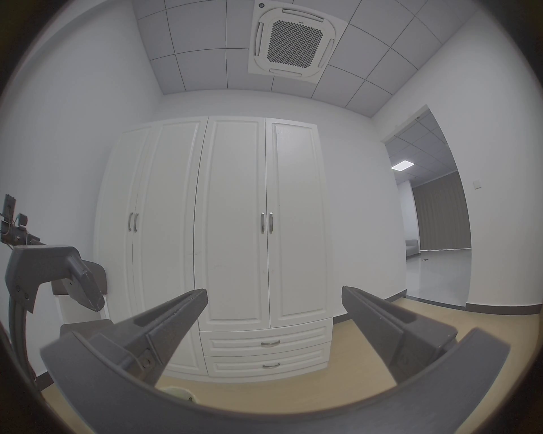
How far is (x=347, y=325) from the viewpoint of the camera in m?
1.212

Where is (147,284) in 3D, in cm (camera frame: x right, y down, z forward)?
(-69.5, 37.8, 62.2)

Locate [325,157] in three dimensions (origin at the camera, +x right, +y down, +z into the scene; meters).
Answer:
(0.640, -0.707, 1.591)

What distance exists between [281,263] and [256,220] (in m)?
0.273

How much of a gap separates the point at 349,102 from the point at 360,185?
1408mm

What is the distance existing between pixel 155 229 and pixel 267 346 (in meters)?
0.922

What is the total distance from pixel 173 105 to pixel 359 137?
263.0 centimetres

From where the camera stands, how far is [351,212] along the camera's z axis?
152.8cm

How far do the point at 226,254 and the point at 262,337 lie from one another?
1.696 ft

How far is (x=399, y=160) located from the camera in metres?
3.110

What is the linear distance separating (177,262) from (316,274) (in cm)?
78.0

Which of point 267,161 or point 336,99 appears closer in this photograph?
point 267,161

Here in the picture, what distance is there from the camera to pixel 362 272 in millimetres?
1441

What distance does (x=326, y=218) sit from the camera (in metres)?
0.864

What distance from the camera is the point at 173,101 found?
1.394 meters

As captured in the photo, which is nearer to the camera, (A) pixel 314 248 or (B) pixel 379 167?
(A) pixel 314 248

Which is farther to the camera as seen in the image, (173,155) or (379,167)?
(379,167)

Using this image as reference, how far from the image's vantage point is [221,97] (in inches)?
59.52

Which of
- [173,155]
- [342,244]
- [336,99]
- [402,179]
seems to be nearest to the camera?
[173,155]

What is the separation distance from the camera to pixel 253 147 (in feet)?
2.807

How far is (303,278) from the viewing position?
2.565 ft

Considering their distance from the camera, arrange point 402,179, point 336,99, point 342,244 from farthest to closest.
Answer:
point 402,179 → point 336,99 → point 342,244

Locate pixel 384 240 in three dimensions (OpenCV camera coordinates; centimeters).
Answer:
(143.4, 29.5, 156.8)
